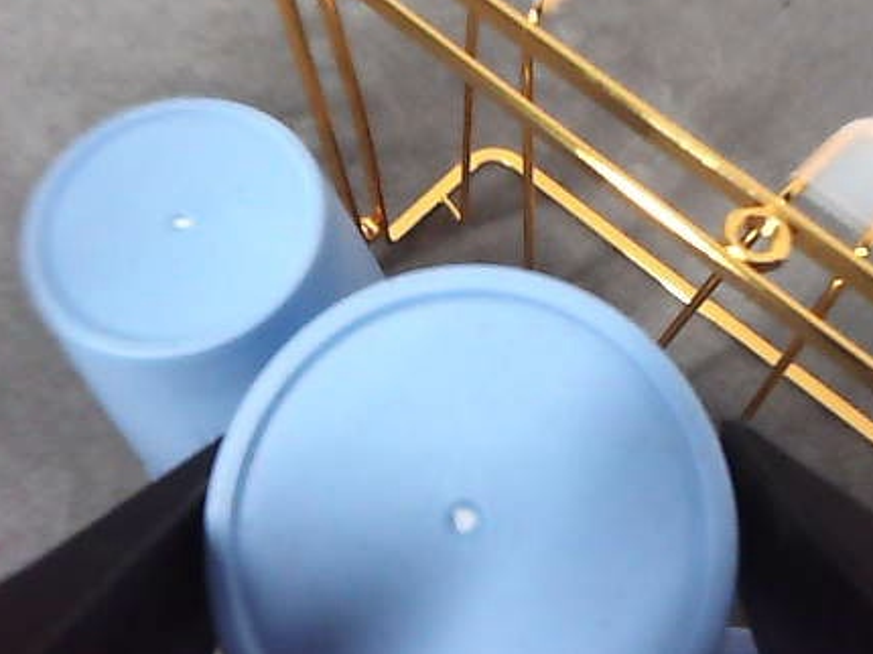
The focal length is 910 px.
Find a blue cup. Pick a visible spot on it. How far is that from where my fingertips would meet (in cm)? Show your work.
Where the fingertips would meet: at (488, 458), depth ≈ 12.3 cm
Blue cup: at (187, 232), depth ≈ 17.3 cm
Forward = object depth - fingertip depth = 17.3 - 12.3 = 5.0 cm
Right of the fingertips ≈ -5.6 cm
Down from the fingertips ≈ -3.1 cm
Distance = sqrt(forward^2 + right^2 + down^2) = sqrt(5.0^2 + (-5.6)^2 + (-3.1)^2) = 8.1 cm
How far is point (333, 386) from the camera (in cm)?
10.7
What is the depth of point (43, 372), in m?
0.317
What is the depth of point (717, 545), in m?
0.096
